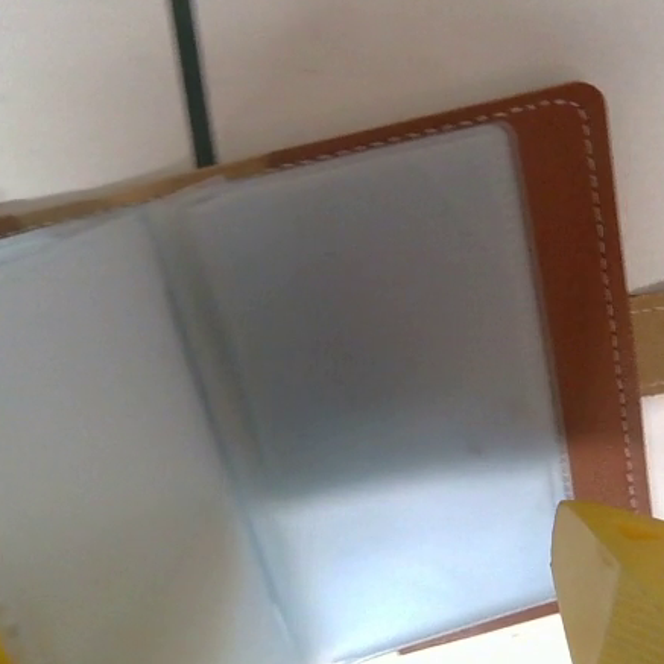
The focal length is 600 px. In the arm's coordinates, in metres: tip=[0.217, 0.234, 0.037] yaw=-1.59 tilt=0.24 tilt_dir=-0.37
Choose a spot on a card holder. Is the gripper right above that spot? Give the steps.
Card holder: at (339, 403)
Spot straight below the gripper: (374, 489)
Offset right in the picture ≈ -0.005 m
Offset up in the picture ≈ 0.018 m
Picture right, in the arm's axes = (cos(yaw), sin(yaw)) = (cos(-1.59), sin(-1.59)) = (-0.019, -1.000)
Picture up, in the arm's axes = (-sin(yaw), cos(yaw)) = (1.000, -0.019)
Move = offset right × picture right + offset up × picture up = -0.005 × (-0.019, -1.000) + 0.018 × (1.000, -0.019) = (0.018, 0.005) m
Target = tip + move = (0.217, 0.234) + (0.018, 0.005) = (0.235, 0.239) m
Length of the move = √(0.018² + 0.005²) = 0.019 m
Lined up (within 0.02 m)? 0.019 < 0.02, so yes
